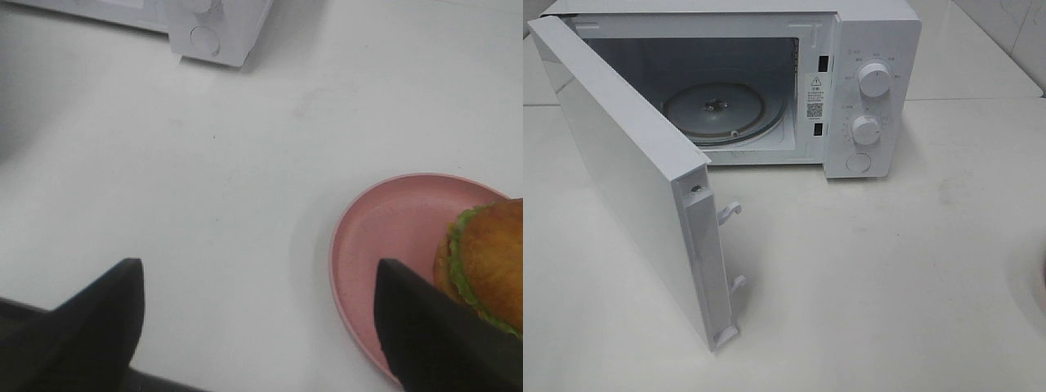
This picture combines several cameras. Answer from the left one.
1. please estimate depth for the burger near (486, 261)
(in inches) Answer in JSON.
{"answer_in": 10.5}
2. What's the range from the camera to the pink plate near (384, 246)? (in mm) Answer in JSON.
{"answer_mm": 372}
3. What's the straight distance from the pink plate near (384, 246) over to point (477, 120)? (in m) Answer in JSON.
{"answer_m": 0.215}
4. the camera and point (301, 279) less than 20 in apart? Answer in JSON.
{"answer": true}
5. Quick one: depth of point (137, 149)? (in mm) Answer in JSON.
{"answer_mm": 441}
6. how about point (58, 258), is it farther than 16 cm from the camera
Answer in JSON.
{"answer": true}
